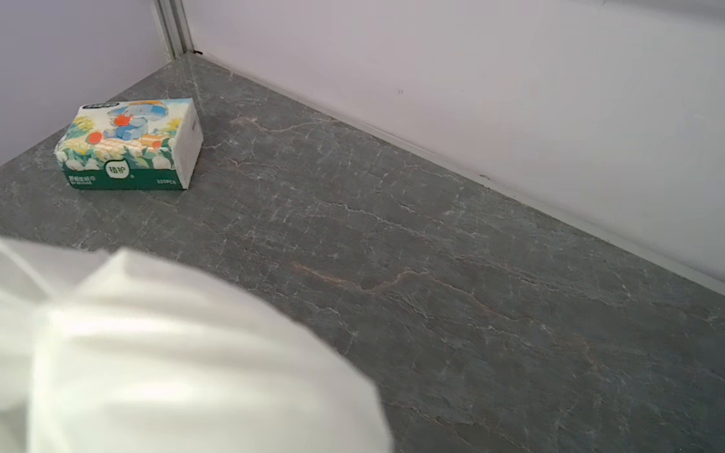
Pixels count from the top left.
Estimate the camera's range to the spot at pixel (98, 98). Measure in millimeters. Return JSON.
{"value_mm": 594}
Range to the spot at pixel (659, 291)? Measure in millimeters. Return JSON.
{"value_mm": 407}
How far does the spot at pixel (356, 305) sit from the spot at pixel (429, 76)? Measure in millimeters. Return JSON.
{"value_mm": 245}
